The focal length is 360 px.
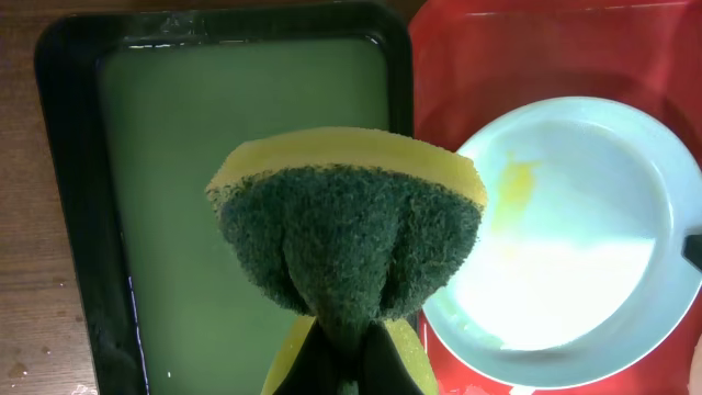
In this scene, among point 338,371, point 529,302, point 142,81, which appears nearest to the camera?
point 338,371

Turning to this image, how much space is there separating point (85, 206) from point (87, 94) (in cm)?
6.4

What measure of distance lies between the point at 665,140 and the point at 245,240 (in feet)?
0.888

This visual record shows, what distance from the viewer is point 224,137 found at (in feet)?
0.717

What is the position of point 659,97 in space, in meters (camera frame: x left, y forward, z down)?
(-0.198, 0.227, -0.065)

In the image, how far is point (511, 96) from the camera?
0.732 feet

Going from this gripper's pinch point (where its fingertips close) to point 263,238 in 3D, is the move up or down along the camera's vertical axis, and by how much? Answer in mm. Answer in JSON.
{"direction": "up", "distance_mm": 25}

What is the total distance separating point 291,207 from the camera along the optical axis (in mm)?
70

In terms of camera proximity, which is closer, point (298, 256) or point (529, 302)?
point (298, 256)

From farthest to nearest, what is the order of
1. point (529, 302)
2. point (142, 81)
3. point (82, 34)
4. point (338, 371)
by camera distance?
point (529, 302) → point (142, 81) → point (82, 34) → point (338, 371)

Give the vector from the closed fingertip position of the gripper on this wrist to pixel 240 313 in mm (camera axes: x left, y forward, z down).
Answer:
(72, 139, 42)

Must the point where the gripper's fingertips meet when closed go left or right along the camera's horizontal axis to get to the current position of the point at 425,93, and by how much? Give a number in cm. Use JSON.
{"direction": "right", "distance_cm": 4.6}

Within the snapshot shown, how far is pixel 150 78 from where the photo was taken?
0.694 ft

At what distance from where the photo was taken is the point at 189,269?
229 millimetres

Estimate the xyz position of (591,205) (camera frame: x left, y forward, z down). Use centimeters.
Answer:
(-15.9, 23.4, 0.5)

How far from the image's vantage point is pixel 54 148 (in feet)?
0.588

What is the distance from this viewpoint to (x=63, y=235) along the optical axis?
23.0 cm

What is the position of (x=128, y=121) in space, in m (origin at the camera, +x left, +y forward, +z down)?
(0.135, 0.215, -0.047)

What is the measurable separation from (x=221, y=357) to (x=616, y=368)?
0.886 feet

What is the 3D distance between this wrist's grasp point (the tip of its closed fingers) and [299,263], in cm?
3.0

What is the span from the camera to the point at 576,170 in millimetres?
230

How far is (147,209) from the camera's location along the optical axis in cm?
22.3

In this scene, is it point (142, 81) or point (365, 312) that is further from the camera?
point (142, 81)

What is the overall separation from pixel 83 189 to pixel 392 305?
0.199m

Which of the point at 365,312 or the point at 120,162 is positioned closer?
the point at 365,312

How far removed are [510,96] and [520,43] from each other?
32 millimetres

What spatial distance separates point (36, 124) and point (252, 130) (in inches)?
5.35
